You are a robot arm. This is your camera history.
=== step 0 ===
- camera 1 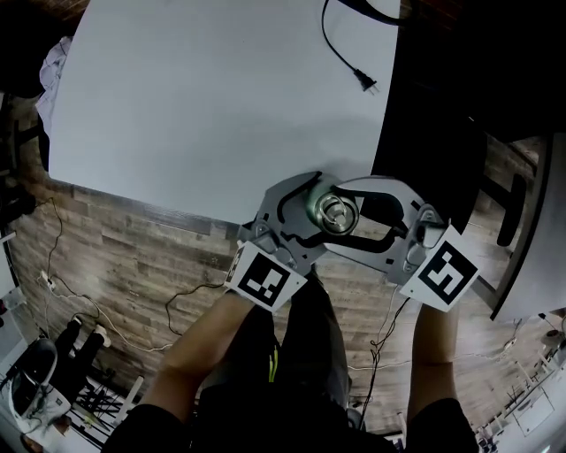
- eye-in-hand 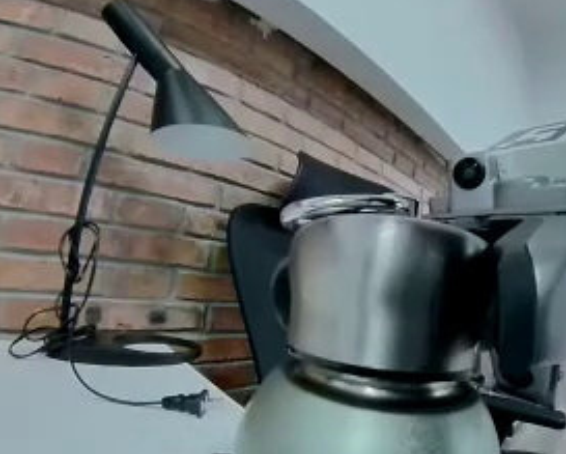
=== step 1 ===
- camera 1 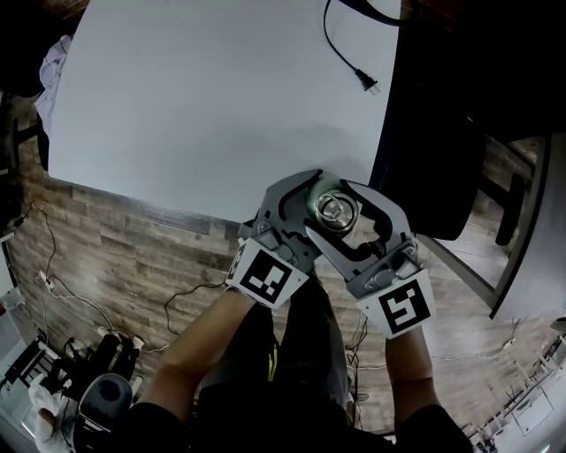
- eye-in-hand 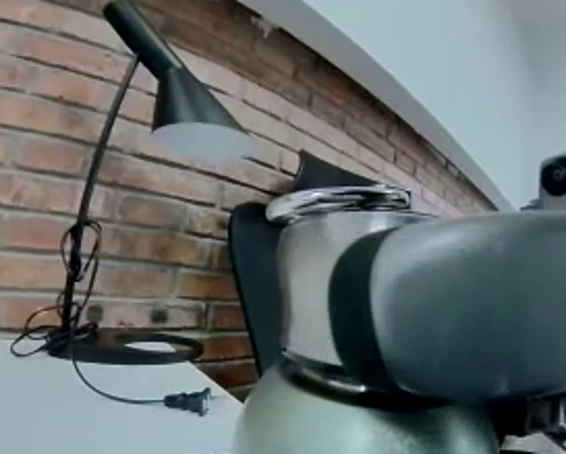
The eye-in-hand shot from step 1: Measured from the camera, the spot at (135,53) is 44.6 cm away.
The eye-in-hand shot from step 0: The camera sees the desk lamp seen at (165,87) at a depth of 44.1 cm.
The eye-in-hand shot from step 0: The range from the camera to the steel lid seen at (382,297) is 6.9 cm.
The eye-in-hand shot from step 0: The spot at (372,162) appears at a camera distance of 92.7 cm.
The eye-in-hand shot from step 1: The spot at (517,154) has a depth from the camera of 151.8 cm.
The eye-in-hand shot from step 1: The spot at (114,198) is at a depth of 52.8 cm.
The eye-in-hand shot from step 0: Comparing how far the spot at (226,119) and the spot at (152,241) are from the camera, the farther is the spot at (152,241).
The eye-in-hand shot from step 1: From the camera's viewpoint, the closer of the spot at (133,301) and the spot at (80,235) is the spot at (80,235).
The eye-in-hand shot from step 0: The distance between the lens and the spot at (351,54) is 73.1 cm.
